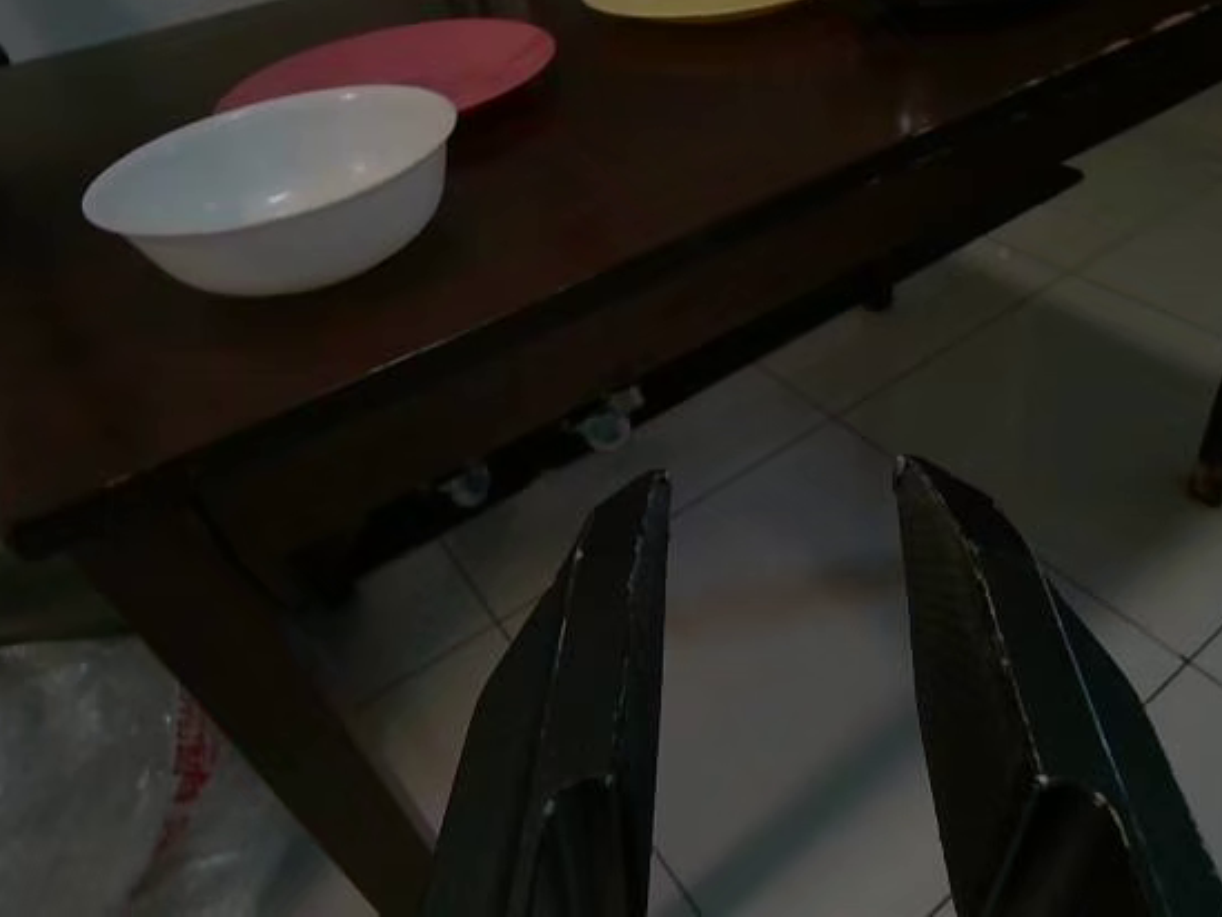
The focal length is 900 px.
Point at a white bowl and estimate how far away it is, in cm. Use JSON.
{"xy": [283, 194], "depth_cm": 41.8}
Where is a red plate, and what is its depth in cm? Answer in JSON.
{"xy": [470, 61], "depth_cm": 57.2}
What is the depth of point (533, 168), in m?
0.443
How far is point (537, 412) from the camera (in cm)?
37.9
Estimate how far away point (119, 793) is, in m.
0.704
